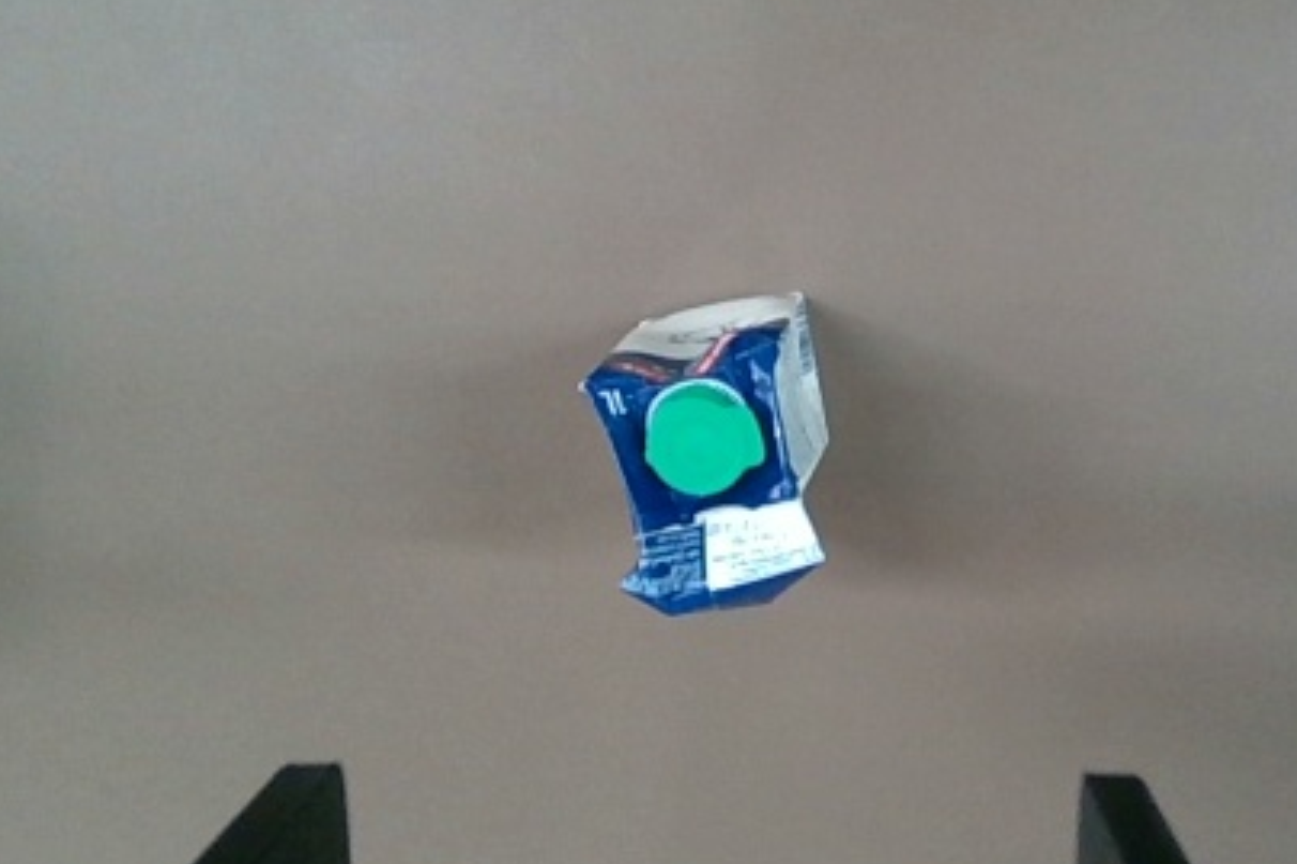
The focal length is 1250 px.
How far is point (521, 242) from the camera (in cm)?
55.8
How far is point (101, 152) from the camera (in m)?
0.558
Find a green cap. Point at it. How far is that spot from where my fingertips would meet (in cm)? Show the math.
Where the fingertips would meet: pixel (725, 804), depth ≈ 16.4 cm
Green cap: pixel (704, 441), depth ≈ 36.9 cm
Forward = object depth - fingertip depth = 36.9 - 16.4 = 20.5 cm
Right of the fingertips ≈ -2.0 cm
Down from the fingertips ≈ -3.3 cm
Total distance = √(forward² + right² + down²) = √(20.5² + (-2.0)² + (-3.3)²) = 20.9 cm
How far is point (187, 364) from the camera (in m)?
0.569
